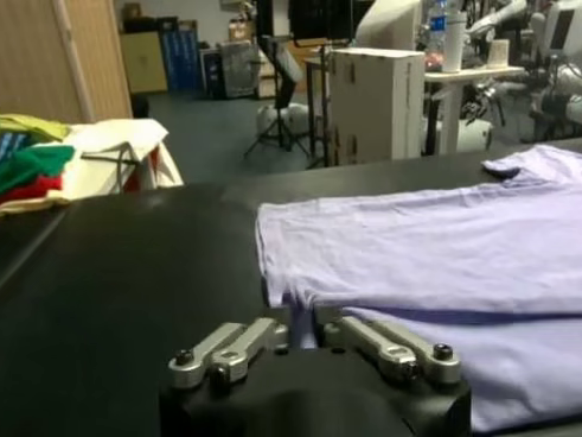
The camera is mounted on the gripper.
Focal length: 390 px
(1) How far does the spot at (448, 146) lie from the point of view of this shot?
A) 2930 mm
B) 1597 mm
C) 5372 mm
Solution: B
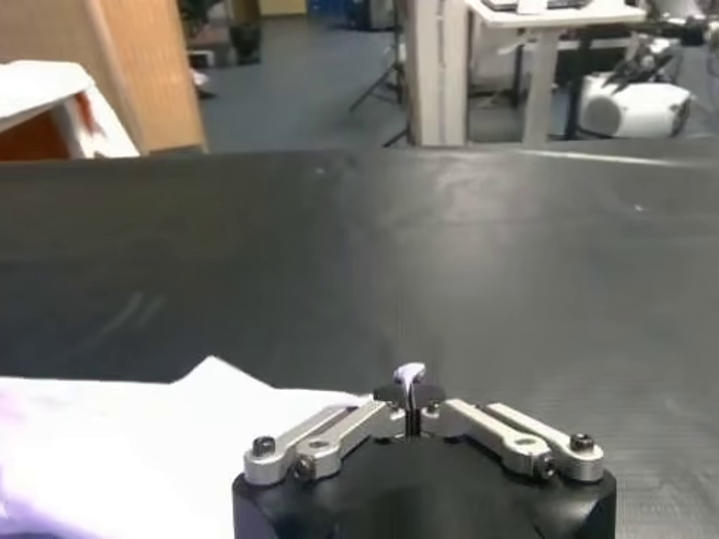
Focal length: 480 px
(2) How far does the spot at (252, 54) lie from the point of view of this shot?
A) 12219 mm
B) 4728 mm
C) 7600 mm
D) 19645 mm
Solution: B
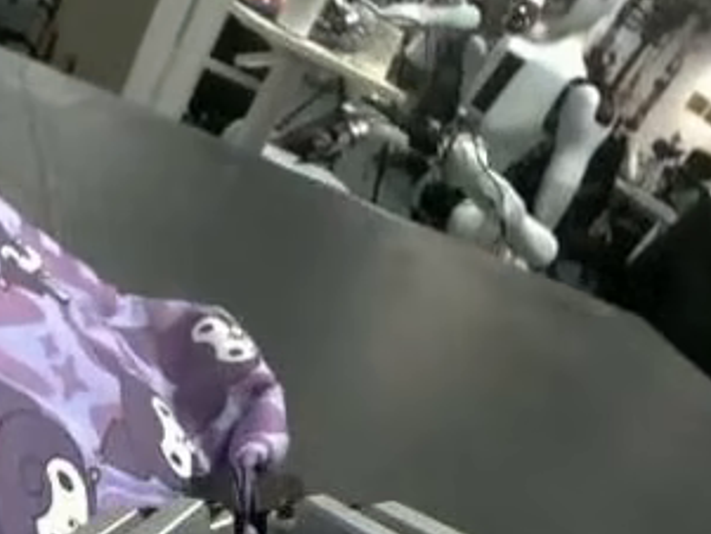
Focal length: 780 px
(3) How far does the spot at (615, 379) lie from the point of view of this shot?
A) 308 mm
B) 602 mm
C) 158 mm
D) 81 mm
Solution: B
